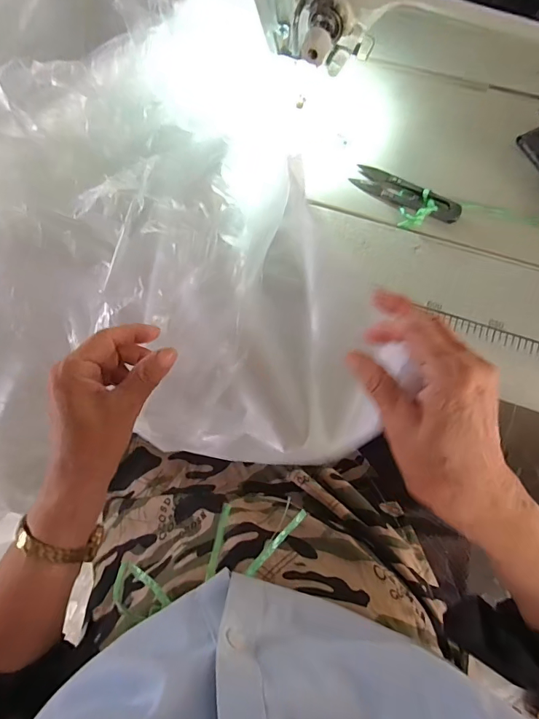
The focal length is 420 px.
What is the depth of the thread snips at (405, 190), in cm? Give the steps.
Edges: (351, 178), (455, 222)
Physical span ≈ 10.0 cm
Apparent span = √((455 - 351)² + (222 - 178)²) = 113 px
Distance from the camera = focal length · physical span / apparent span = 420 · 10.0 / 113 = 37.2 cm
